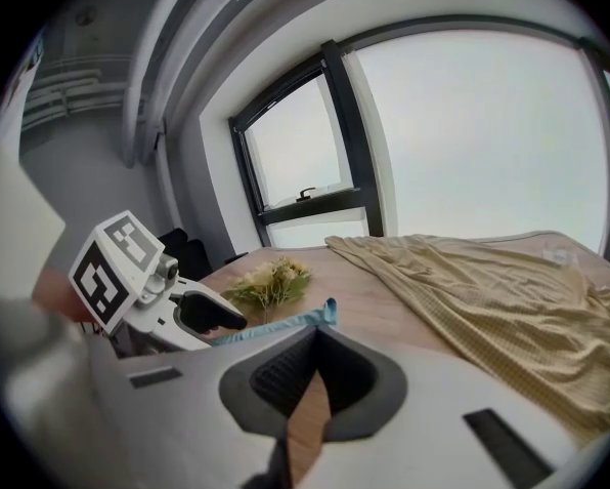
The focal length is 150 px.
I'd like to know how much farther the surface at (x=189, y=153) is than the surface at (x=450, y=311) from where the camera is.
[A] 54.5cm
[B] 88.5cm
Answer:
[B]
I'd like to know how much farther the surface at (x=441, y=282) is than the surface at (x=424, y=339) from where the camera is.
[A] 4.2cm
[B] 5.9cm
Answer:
[B]
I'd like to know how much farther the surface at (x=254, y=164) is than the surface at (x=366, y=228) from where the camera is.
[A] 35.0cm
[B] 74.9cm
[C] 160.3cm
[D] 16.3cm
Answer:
[A]
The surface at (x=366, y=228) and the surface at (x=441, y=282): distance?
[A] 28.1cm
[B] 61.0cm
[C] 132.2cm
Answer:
[B]
